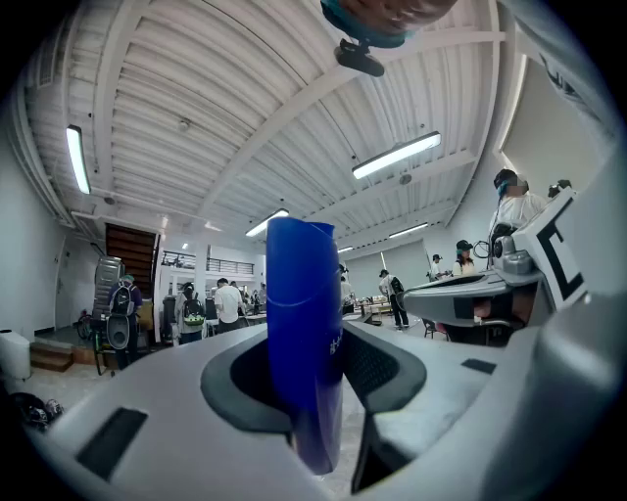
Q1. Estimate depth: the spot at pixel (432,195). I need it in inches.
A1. 109.1 in

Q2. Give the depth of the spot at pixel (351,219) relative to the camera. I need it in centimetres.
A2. 367.0 cm

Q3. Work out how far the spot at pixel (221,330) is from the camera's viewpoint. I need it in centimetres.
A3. 202.0 cm

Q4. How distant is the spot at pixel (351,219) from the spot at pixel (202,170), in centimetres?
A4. 328.0 cm

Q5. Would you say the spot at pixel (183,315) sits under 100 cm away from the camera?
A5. No

